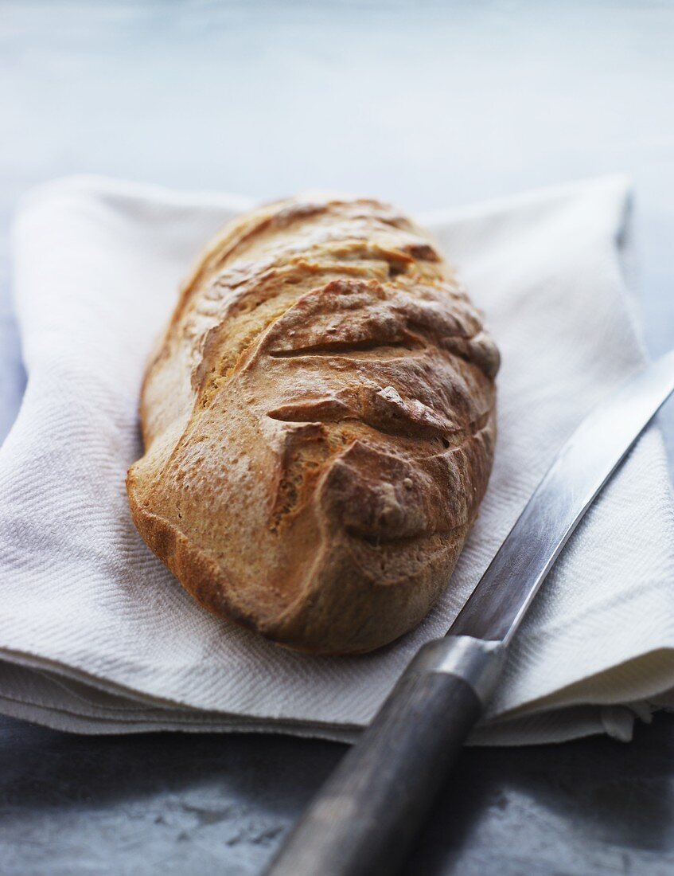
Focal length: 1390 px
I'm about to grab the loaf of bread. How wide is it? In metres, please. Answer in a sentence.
The span of the loaf of bread from edge to edge is 0.129 metres.
